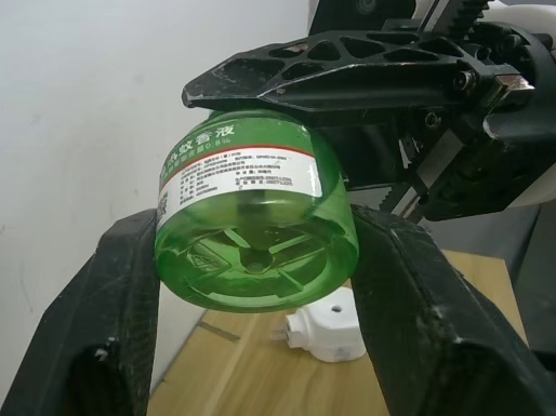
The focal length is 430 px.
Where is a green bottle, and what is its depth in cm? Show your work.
Location: (256, 237)
Edges: (158, 211), (349, 211)
Size in the image = 349 - 158 = 191 px
Actual size ≈ 3.6 cm
Depth = focal length × actual size / size in the image = 430 × 3.6 / 191 = 8.1 cm
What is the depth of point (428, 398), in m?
0.061
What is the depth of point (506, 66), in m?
0.099
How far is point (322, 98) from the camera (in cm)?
8.8
